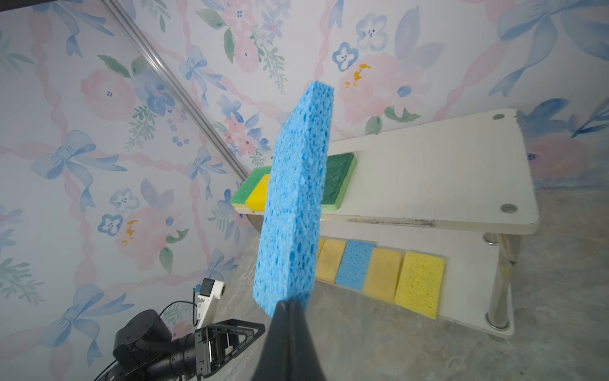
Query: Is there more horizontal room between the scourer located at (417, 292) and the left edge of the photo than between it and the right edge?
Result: Yes
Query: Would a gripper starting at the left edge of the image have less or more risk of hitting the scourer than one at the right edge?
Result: Less
